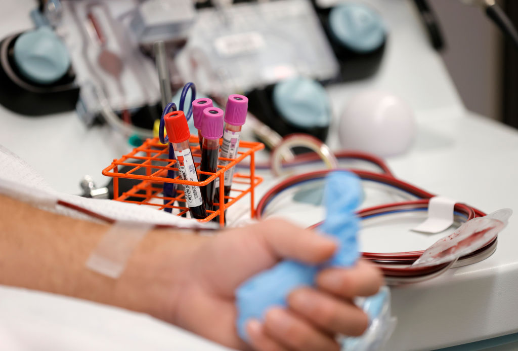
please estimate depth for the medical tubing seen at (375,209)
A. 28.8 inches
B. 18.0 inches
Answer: A.
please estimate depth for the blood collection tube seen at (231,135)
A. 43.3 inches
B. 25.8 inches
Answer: B.
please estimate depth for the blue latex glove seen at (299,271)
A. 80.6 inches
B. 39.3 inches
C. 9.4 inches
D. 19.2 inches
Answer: D.
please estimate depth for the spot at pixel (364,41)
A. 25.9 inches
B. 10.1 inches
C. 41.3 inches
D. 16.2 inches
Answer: C.
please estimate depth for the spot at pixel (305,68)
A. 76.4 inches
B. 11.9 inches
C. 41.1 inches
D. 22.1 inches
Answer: C.
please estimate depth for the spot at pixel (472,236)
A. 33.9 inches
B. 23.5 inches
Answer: B.
